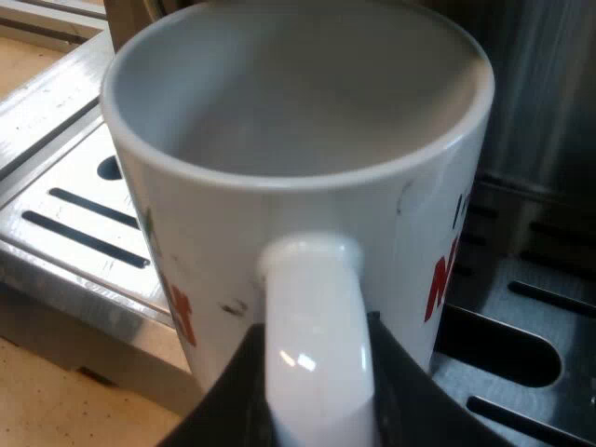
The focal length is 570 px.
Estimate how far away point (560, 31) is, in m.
0.180
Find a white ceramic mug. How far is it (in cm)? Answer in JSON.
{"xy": [299, 144], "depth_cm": 17.4}
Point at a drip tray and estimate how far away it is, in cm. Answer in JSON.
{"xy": [514, 358], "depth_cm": 19.4}
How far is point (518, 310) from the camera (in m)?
0.199
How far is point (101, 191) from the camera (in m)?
0.255
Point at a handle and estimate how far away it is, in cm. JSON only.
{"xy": [319, 386], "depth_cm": 8.0}
